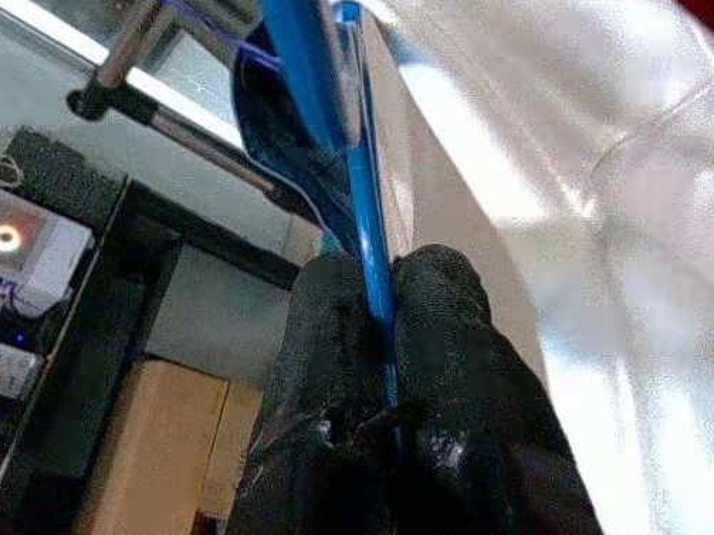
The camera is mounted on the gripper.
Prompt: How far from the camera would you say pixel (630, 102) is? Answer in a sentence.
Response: It's 21.3 cm away.

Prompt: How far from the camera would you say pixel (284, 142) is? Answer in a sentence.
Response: It's 48.6 cm away.

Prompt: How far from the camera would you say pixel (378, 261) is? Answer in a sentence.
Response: It's 8.2 cm away.

